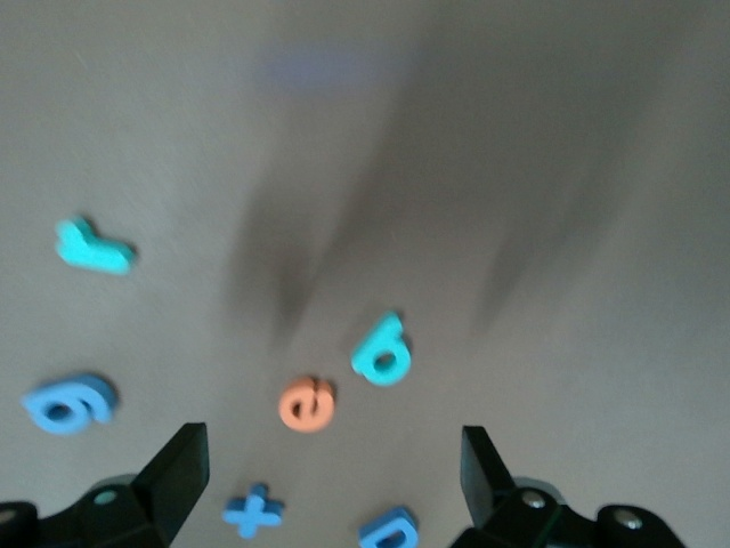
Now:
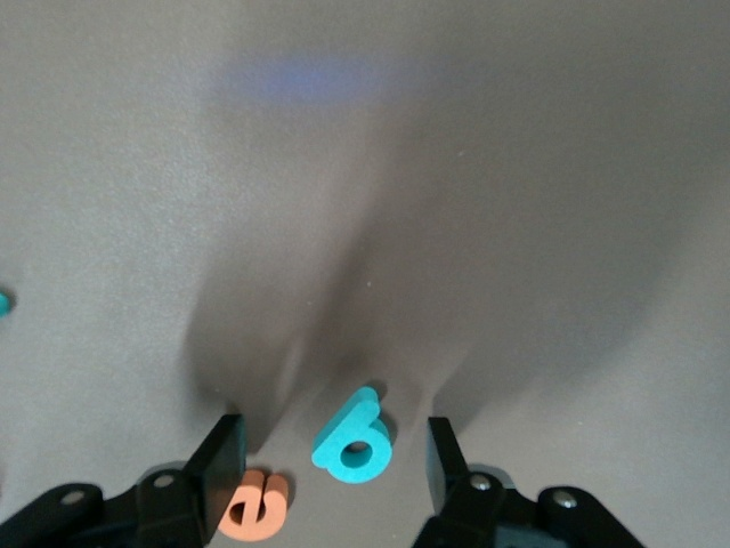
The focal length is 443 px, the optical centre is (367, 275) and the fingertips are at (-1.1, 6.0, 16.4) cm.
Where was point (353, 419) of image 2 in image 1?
[380, 334]
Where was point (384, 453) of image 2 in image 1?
[405, 361]
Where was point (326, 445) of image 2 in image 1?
[361, 355]
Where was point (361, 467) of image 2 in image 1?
[388, 372]
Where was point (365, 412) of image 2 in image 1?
[390, 329]
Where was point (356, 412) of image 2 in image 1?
[383, 329]
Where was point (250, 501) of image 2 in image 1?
[306, 400]
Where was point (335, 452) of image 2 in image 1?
[368, 360]
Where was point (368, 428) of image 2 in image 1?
[393, 341]
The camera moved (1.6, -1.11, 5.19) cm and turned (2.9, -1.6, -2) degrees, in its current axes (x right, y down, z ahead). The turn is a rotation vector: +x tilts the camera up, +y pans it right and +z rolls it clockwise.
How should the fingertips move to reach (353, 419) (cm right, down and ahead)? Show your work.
Match in image 1: (380, 334)
Lens distortion: small
Corrected for the turn = (380, 334) rotated by (-2.9, 1.6, 2) degrees = (390, 358)
Shift in y = 358 - 419 = -61 px
Pixels from centre = 358 - 275 = 83 px
Depth = (focal length * move down - pixels from centre * move ahead) / shift = (443 * (-1.11) - 83 * 5.19) / (-61) = (-491.73 - 430.77) / (-61) = -922.5 / (-61) = 15.1 cm
Right of the camera = (x - centre x) * depth / focal length = (353 - 367) * 15.1 / 443 = -0.5 cm
Down from the camera = (y - centre y) * depth / focal length = (419 - 275) * 15.1 / 443 = 4.9 cm
From the fingertips = (right, down, depth) - fingertips = (-0.5, 4.9, 15.1) - (-1.1, 6.0, 16.4) = (0.6, -1.1, -1.3) cm
Is that point where the fingertips would close? maybe
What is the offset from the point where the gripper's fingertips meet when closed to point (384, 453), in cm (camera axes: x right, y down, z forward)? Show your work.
Match in image 1: (405, 361)
Lens distortion: small
Corrected for the turn = (405, 361) rotated by (-2.9, 1.6, 2) degrees = (415, 386)
Shift in y = 386 - 453 = -67 px
Pixels from centre = 386 - 275 = 111 px
Depth = (focal length * move down - pixels from centre * move ahead) / shift = (443 * (-1.11) - 111 * 5.19) / (-67) = (-491.73 - 576.09) / (-67) = -1067.82 / (-67) = 15.9 cm
Right of the camera = (x - centre x) * depth / focal length = (384 - 367) * 15.9 / 443 = 0.6 cm
Down from the camera = (y - centre y) * depth / focal length = (453 - 275) * 15.9 / 443 = 6.4 cm
From the fingertips = (right, down, depth) - fingertips = (0.6, 6.4, 15.9) - (-1.1, 6.0, 16.4) = (1.7, 0.4, -0.5) cm
Is that point where the fingertips would close? yes
